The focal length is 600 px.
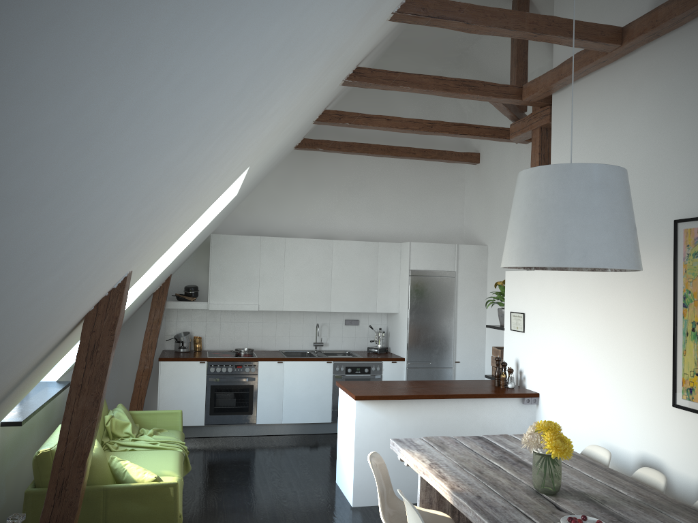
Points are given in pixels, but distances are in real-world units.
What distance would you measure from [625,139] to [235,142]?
3178 mm

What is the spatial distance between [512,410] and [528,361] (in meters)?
0.49

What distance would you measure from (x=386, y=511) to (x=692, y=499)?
72.8 inches

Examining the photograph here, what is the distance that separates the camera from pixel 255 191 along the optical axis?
7.84 metres

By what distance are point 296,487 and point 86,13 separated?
5.29 meters

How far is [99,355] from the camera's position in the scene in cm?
281

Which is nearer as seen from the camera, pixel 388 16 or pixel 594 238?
pixel 594 238

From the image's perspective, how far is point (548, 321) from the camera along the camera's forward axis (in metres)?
5.24

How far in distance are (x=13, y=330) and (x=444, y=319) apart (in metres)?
6.35

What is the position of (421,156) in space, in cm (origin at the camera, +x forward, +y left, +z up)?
(793, -95, 137)

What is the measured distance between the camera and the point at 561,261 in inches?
112

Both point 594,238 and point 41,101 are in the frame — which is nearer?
point 41,101

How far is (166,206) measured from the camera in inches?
86.0

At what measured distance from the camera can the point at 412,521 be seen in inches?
117

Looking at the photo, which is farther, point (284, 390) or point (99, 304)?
point (284, 390)

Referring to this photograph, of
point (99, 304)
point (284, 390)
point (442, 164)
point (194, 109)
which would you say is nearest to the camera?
point (194, 109)

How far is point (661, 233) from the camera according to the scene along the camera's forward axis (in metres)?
3.99

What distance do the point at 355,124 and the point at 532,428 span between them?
13.1 feet

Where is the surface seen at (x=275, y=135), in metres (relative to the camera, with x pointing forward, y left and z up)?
(3.75, 0.45, 0.78)

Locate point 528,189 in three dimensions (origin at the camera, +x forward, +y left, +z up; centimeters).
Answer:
(305, -91, 36)

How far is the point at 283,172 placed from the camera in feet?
26.0

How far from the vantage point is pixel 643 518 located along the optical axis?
9.29ft

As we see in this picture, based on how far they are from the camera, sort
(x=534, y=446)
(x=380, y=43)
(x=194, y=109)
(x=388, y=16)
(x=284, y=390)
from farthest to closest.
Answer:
(x=284, y=390), (x=380, y=43), (x=388, y=16), (x=534, y=446), (x=194, y=109)
